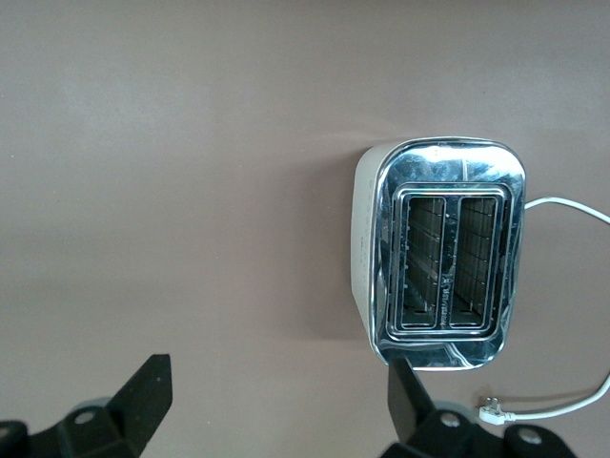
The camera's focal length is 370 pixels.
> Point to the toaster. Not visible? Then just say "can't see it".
(443, 252)
